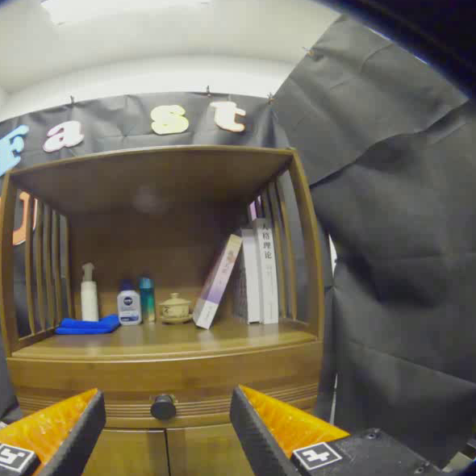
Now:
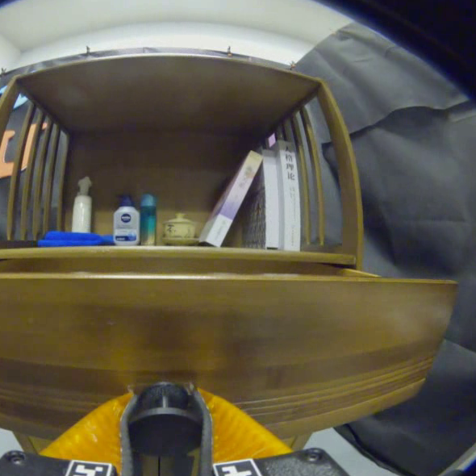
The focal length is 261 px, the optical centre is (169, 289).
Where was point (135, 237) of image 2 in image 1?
[137, 317]
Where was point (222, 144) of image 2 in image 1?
[205, 215]
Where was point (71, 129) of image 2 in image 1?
[68, 212]
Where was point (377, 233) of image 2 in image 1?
[360, 273]
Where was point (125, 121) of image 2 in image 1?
[116, 204]
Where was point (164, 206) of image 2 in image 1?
[160, 281]
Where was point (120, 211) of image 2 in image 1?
[122, 295]
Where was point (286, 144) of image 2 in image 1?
[263, 221]
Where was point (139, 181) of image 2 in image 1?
[136, 261]
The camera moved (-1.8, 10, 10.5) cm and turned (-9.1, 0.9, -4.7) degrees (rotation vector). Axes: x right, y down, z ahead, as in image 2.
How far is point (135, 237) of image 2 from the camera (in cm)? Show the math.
In image 1: (137, 317)
Lens distortion: too large to triangulate
Depth ≈ 58.1 cm
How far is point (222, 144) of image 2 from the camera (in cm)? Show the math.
In image 1: (205, 215)
Lens distortion: too large to triangulate
Depth ≈ 57.8 cm
